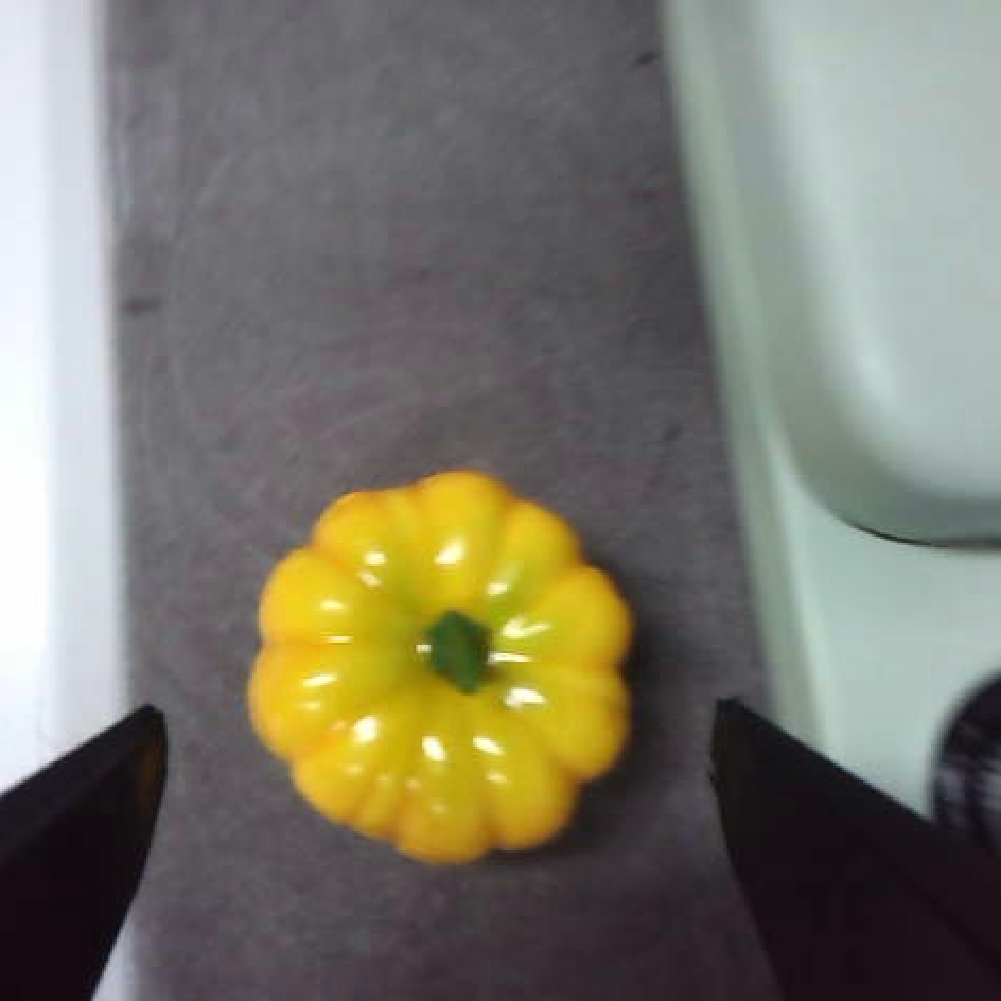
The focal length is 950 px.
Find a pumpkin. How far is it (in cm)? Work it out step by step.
Position in the image: (444, 664)
Edges: (269, 577), (618, 751)
Span in pixels = sqrt((618 - 269)**2 + (751 - 577)**2) = 390 px
True span ~ 7.8 cm
Distance = focal length * true span / span in pixels = 950 * 7.8 / 390 = 19.0 cm
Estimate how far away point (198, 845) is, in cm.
22.8
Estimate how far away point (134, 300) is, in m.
0.255
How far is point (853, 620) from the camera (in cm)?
18.3
